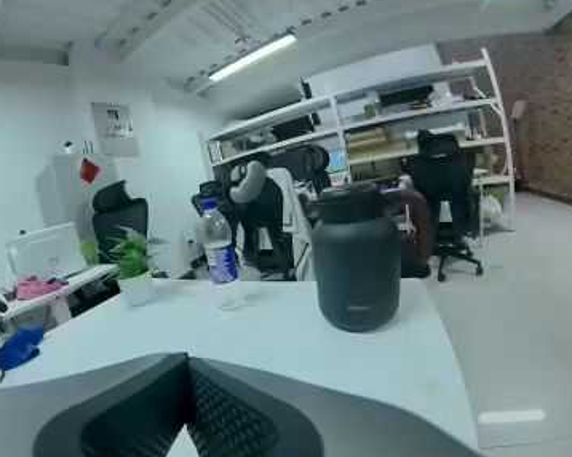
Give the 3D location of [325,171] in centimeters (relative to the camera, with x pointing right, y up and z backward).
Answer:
(23.5, 32.7, -145.8)

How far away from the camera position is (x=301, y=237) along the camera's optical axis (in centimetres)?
166.7

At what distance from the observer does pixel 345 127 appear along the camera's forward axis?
3025 mm

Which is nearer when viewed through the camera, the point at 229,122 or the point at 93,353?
the point at 93,353

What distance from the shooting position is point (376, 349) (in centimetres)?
34.8

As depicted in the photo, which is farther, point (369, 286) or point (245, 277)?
point (245, 277)

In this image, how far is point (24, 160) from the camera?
3.877 feet

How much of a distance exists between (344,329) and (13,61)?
3070mm

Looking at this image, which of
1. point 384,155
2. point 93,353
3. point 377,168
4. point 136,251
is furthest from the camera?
point 377,168

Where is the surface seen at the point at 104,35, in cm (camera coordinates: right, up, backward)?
(-168.0, 211.5, -163.5)

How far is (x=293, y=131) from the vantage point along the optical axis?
18.310 ft

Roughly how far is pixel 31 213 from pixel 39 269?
3.888 feet

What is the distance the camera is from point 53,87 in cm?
141.1

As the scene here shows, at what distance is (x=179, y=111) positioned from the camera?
319.3 centimetres

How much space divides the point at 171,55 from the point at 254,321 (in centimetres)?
354.2

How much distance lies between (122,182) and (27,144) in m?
1.231

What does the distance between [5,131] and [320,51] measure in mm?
4125

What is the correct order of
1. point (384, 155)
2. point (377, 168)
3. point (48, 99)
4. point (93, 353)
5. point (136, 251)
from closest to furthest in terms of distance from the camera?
point (93, 353) → point (136, 251) → point (48, 99) → point (384, 155) → point (377, 168)

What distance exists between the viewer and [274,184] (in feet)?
5.279

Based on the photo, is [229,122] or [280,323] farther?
[229,122]

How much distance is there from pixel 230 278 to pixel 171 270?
2.456 meters

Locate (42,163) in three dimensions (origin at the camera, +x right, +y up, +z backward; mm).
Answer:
(-2045, 620, -1335)

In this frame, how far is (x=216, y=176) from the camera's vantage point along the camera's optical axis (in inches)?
151.18
